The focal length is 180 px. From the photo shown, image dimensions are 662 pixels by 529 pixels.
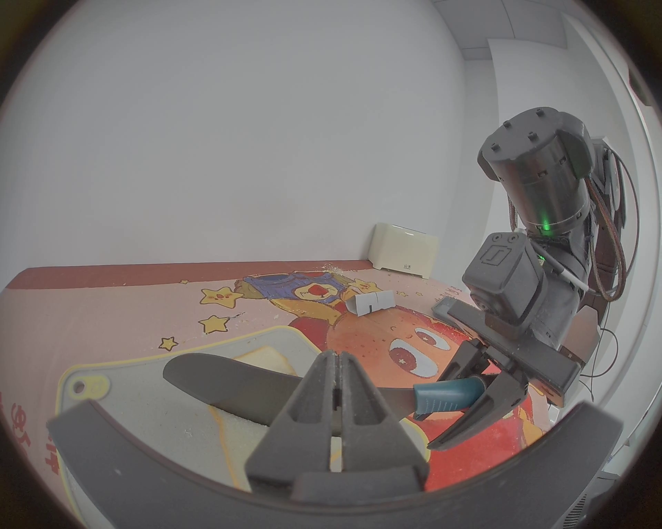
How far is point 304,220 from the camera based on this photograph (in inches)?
19.10

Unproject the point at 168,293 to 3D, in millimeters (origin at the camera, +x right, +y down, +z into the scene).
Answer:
(-243, 44, 206)

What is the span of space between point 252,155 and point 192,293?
1.013 ft

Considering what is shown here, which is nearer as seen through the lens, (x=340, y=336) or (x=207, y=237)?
(x=340, y=336)

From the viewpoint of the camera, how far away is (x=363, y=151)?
53.5 cm

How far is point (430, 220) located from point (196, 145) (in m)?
1.138

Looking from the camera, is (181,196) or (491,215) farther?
(491,215)

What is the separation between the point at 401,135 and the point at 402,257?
516 mm

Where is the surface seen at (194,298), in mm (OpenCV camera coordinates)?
(-201, 49, 219)

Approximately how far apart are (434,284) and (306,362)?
572 mm

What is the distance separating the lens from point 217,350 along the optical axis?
149mm

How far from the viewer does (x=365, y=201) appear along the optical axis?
0.614 m

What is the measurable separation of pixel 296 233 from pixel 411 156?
2.131 ft

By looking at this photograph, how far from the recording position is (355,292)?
37.9 cm

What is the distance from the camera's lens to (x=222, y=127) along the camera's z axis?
279 mm

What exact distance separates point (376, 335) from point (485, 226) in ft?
4.452

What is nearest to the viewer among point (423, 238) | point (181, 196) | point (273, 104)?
point (181, 196)

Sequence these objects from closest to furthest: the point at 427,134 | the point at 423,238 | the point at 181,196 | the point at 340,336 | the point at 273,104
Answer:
1. the point at 340,336
2. the point at 181,196
3. the point at 273,104
4. the point at 423,238
5. the point at 427,134

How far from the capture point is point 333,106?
414 millimetres

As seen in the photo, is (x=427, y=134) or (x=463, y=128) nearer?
(x=427, y=134)

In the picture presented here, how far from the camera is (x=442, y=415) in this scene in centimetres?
12.3

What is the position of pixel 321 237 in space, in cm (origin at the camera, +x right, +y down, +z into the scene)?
(-3.4, -8.1, 53.9)

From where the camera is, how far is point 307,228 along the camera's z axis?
49.7 cm
